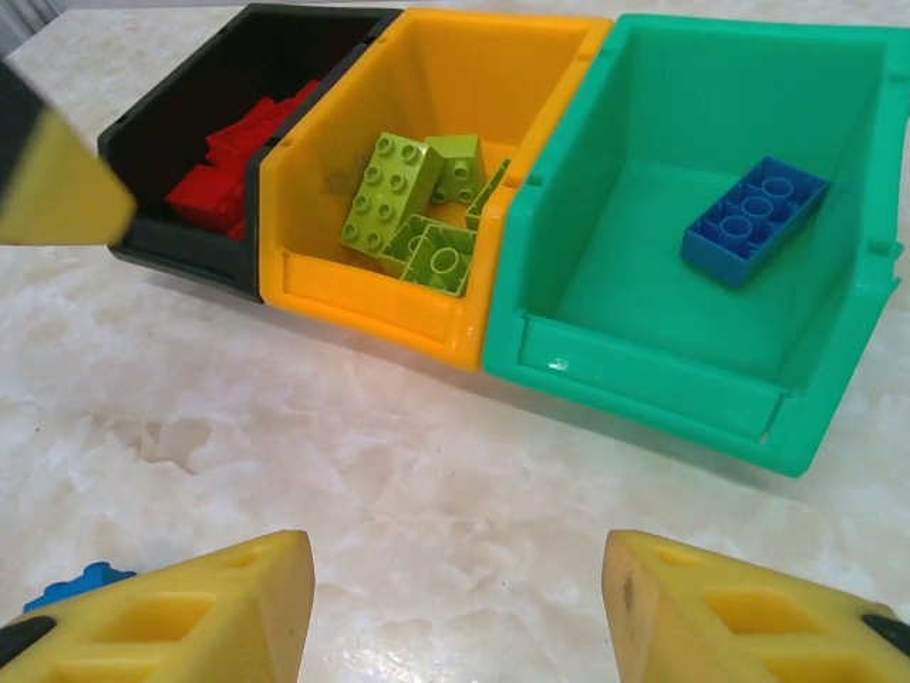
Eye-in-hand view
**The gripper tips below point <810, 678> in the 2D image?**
No.

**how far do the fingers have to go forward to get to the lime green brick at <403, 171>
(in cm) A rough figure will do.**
~24 cm.

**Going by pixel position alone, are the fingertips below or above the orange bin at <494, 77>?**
Below.

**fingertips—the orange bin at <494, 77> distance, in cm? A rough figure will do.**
~29 cm.

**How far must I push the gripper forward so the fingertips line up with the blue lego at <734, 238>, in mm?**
~174 mm.

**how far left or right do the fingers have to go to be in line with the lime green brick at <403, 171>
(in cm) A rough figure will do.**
Left: 3 cm.

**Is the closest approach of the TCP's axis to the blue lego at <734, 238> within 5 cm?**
No.

